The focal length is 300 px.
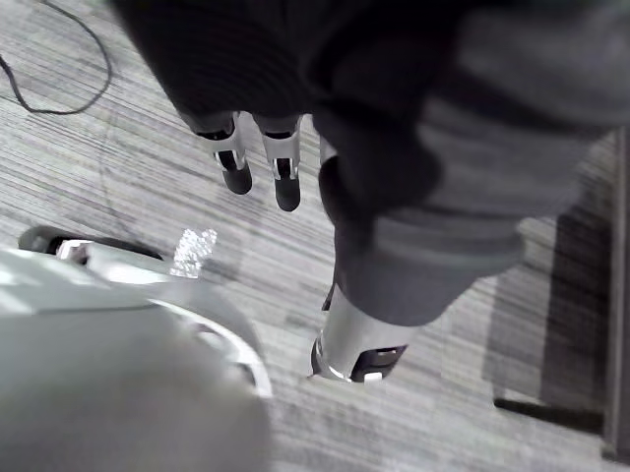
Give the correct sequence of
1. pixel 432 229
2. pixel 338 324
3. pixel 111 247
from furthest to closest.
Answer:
pixel 111 247
pixel 338 324
pixel 432 229

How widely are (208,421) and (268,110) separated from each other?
188 millimetres

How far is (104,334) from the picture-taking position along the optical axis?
0.631 feet

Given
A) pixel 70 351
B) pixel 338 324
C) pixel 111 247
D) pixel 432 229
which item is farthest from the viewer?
pixel 111 247

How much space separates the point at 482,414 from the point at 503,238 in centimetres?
71.1

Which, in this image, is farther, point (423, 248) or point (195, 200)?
point (195, 200)

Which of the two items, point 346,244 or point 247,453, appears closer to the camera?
point 346,244

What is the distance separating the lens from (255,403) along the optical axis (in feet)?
0.67

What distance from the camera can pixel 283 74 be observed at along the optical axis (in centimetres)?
7.2

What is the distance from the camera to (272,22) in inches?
2.40

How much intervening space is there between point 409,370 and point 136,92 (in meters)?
0.75

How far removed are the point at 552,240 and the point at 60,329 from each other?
0.92m

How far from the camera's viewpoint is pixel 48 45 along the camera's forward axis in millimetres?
547

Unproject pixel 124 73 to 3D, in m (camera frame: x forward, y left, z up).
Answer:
(0.570, 0.378, 0.332)

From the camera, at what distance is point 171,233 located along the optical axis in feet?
1.74

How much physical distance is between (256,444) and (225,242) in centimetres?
40.5

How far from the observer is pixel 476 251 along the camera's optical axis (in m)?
0.06

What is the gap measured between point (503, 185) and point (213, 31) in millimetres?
68

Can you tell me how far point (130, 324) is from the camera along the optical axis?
0.20 metres

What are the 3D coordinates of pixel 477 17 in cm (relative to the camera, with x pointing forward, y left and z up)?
(3.8, -2.0, 2.9)

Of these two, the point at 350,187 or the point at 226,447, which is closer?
the point at 350,187

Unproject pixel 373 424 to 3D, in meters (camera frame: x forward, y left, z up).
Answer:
(0.560, -0.096, -0.332)

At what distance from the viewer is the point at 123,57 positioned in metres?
0.58
